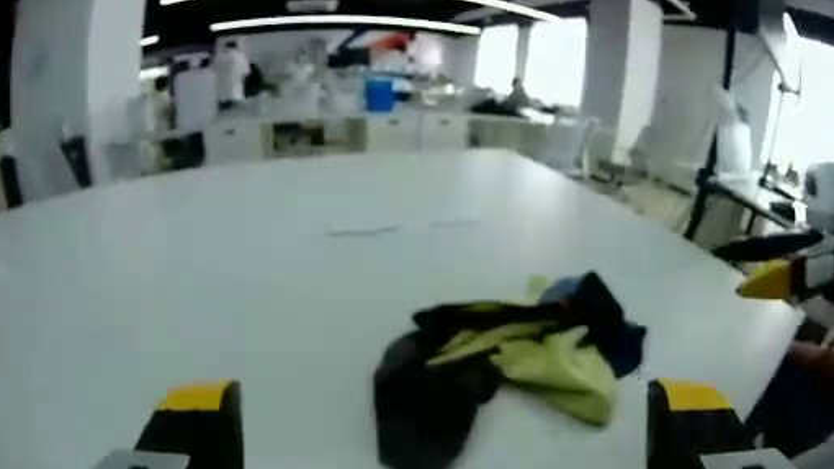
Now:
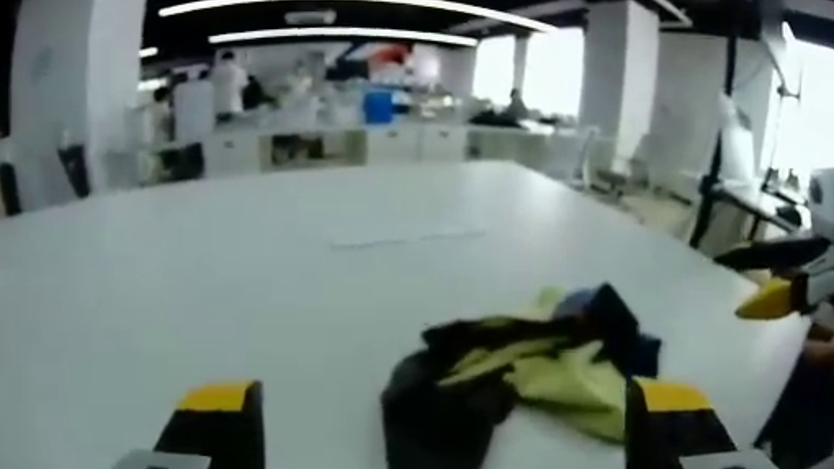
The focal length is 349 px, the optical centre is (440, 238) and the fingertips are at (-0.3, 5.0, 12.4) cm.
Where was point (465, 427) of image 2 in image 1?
[453, 405]
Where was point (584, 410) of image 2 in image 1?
[567, 392]
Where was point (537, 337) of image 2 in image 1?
[524, 321]
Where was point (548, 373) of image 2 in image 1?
[533, 356]
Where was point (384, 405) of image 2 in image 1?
[375, 383]
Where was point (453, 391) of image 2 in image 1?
[441, 370]
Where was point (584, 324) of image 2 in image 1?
[567, 310]
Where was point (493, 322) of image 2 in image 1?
[481, 306]
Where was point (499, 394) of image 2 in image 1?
[483, 375]
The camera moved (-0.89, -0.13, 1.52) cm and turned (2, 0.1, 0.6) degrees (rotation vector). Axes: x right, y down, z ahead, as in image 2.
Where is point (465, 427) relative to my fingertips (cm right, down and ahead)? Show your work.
Same point in image 1: (453, 405)
Lens distortion: too large to triangulate
Depth by eye ≈ 23.2 cm
Right of the camera ≈ 1.8 cm
Down from the camera ≈ 14.1 cm
Offset = (right, down, depth) - fingertips = (1.8, 14.1, 23.2) - (-0.3, 5.0, 12.4) = (2.1, 9.1, 10.8) cm
Between the fingers? no
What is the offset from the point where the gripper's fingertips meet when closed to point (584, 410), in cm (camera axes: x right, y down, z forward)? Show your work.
Same point in image 1: (567, 392)
Lens distortion: too large to triangulate
Depth by eye ≈ 26.1 cm
Right of the camera ≈ 12.7 cm
Down from the camera ≈ 15.2 cm
Offset = (right, down, depth) - fingertips = (12.7, 15.2, 26.1) - (-0.3, 5.0, 12.4) = (13.0, 10.2, 13.7) cm
Between the fingers? no
